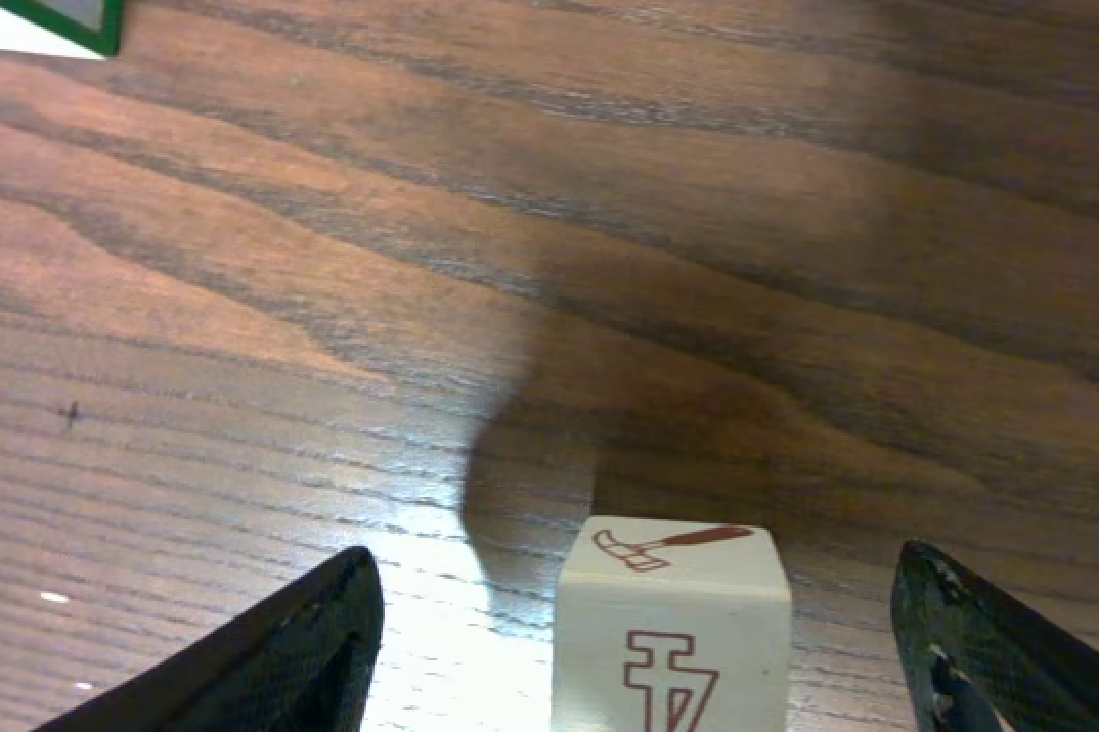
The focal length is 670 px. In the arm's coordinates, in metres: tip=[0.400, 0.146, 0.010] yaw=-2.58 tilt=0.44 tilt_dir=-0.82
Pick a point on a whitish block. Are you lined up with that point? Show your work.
Whitish block: pixel (674, 589)
Spot straight below the gripper: (622, 604)
Offset right in the picture: about 0.007 m
Offset up in the picture: about 0.006 m
Picture right, in the arm's axes = (cos(yaw), sin(yaw)) = (cos(-2.58), sin(-2.58)) = (-0.846, -0.533)
Picture up, in the arm's axes = (-sin(yaw), cos(yaw)) = (0.533, -0.846)
Move = offset right * picture right + offset up * picture up = 0.007 * (-0.846, -0.533) + 0.006 * (0.533, -0.846) = (-0.003, -0.009) m
Goal = tip + move = (0.400, 0.146) + (-0.003, -0.009) = (0.397, 0.137) m
Distance to move = sqrt((-0.003)^2 + (-0.009)^2) = 0.009 m
Lined up (within 0.02 m)? 0.009 < 0.02, so yes
